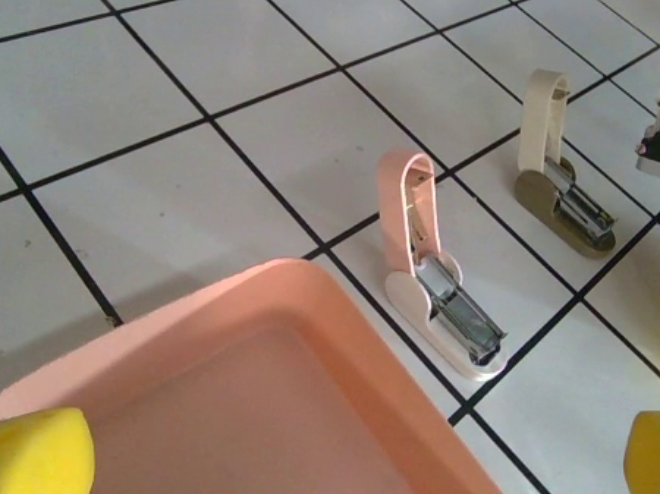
[INFO] the open pink stapler at (449, 298) left/right of gripper: Right.
[INFO] closest to claw, the olive stapler at (566, 188) or the shallow pink plastic tray at (266, 283): The shallow pink plastic tray.
